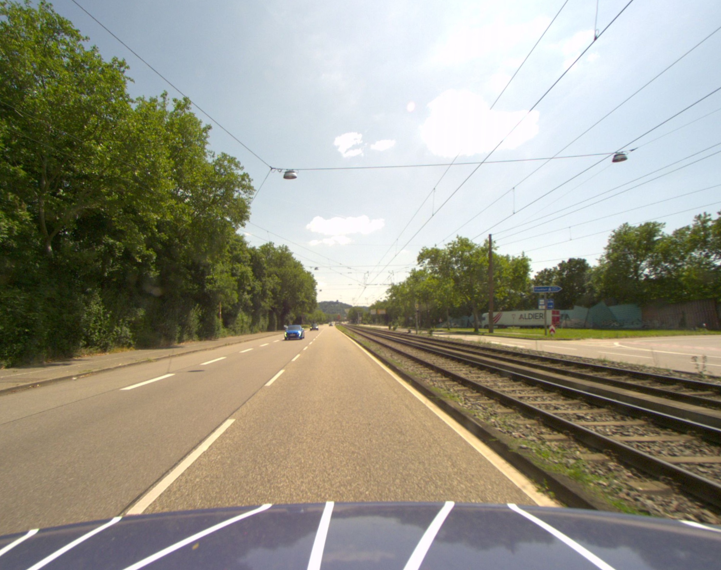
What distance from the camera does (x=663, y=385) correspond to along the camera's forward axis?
8.58 metres

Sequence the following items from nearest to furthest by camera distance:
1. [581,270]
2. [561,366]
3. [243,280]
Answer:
[561,366] → [243,280] → [581,270]

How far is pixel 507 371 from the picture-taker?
426 inches

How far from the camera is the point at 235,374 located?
37.4 ft

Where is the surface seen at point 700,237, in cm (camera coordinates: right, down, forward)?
(4709, -617, 5509)

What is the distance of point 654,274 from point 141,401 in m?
75.2

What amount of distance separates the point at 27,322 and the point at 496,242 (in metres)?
48.1

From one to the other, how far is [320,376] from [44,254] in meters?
16.1

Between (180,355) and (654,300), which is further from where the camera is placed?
(654,300)

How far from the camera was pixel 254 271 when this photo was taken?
186 ft

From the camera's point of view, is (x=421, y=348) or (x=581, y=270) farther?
(x=581, y=270)

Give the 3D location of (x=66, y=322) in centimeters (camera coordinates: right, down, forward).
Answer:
(-1343, 168, 1490)

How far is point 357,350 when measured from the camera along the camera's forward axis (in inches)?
780

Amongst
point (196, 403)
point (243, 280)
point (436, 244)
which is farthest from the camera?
point (436, 244)

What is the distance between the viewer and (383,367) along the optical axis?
40.4 feet

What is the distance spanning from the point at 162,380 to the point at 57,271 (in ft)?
31.8

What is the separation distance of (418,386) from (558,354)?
11.4 meters

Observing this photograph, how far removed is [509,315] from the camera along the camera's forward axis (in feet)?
257

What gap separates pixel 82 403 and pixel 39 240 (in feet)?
31.8

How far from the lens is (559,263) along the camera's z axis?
264 feet

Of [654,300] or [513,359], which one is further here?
[654,300]

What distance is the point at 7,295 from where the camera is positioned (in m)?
12.3

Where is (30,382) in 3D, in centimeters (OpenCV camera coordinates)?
(-1017, 296, 977)
